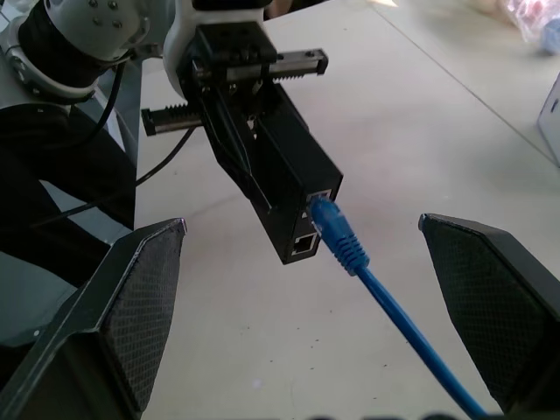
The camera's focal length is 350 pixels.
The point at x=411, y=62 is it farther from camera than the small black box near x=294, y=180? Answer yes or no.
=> yes
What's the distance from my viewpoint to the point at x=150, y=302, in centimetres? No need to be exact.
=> 8
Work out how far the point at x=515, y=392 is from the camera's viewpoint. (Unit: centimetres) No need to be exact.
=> 6
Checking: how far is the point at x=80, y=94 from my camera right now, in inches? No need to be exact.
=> 10
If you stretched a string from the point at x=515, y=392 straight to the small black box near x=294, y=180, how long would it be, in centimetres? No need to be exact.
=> 9
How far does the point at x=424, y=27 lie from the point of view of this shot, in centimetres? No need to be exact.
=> 49
